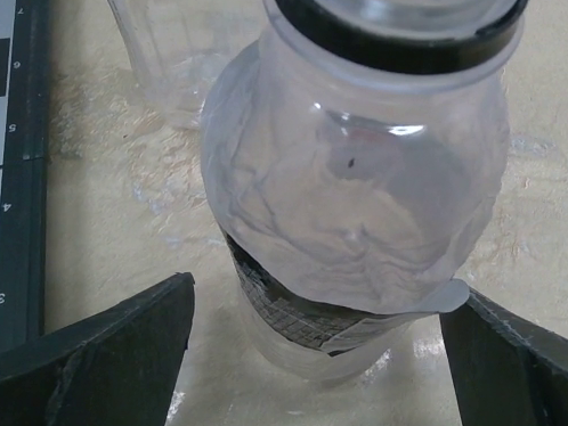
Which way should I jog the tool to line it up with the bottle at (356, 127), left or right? With respect to the fingers, the bottle at (356, 127) is located on the right.
